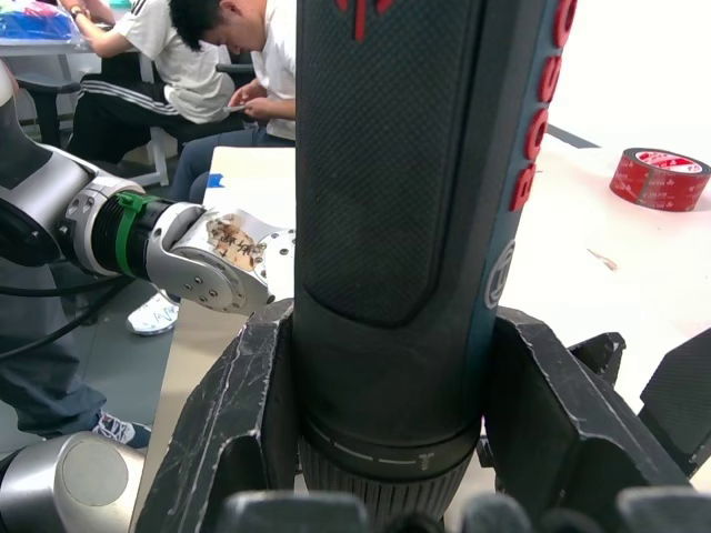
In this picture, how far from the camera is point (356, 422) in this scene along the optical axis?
7.3 centimetres

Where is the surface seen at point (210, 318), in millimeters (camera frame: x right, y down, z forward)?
(-103, 38, 305)

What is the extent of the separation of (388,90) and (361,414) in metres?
0.05

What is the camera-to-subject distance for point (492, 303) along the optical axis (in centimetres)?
6.8

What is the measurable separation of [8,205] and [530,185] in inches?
12.01

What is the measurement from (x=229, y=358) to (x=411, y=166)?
4.1cm

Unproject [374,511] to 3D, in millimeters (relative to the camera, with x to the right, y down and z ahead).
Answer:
(3, 45, 79)

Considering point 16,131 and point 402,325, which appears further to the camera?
point 16,131

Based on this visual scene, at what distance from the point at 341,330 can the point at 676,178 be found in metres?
0.62

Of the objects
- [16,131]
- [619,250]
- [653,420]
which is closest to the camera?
[653,420]

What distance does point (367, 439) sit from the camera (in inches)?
2.90

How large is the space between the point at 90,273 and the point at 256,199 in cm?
22.4

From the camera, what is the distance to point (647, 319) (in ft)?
1.15

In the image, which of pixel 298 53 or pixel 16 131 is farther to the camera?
pixel 16 131

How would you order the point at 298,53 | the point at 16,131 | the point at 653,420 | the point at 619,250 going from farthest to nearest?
1. the point at 619,250
2. the point at 16,131
3. the point at 653,420
4. the point at 298,53

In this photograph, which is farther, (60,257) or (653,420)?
(60,257)

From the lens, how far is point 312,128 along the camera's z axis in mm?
61

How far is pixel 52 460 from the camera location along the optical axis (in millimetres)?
327

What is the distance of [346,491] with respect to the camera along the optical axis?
79mm

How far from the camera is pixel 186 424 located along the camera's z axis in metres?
0.06

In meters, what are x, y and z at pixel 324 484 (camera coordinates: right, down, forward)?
(-0.007, 0.042, 0.083)

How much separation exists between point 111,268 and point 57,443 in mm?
171

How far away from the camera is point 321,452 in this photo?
0.08 metres
